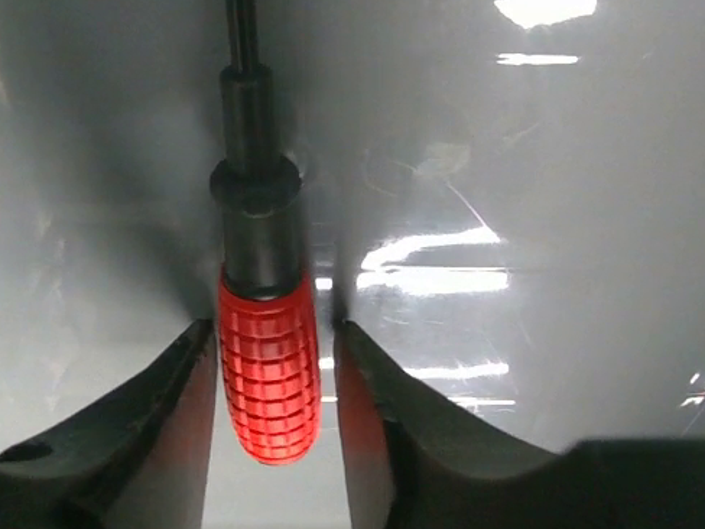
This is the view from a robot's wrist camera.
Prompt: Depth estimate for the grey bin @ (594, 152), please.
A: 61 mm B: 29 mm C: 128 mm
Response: C: 128 mm

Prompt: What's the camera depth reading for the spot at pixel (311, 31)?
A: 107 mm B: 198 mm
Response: A: 107 mm

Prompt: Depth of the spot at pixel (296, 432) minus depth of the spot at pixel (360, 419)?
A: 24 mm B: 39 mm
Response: B: 39 mm

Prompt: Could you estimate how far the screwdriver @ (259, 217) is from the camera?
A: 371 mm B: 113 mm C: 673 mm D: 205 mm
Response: B: 113 mm

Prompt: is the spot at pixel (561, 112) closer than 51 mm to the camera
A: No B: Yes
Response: A: No

